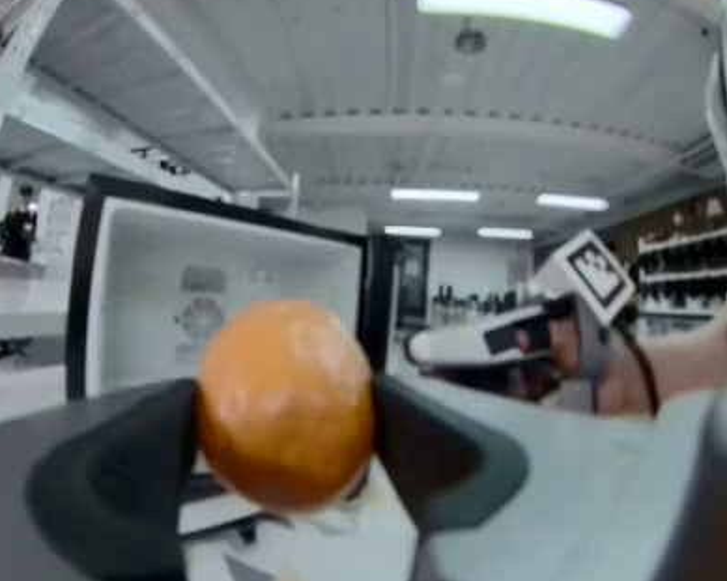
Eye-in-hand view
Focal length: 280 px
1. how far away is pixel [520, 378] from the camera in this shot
About 23.9 cm
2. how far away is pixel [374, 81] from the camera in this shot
About 201.9 cm
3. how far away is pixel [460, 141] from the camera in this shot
About 301.8 cm
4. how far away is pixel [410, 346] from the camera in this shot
About 22.1 cm
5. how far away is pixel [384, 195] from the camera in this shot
About 456.2 cm
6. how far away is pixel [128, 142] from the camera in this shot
About 226.0 cm
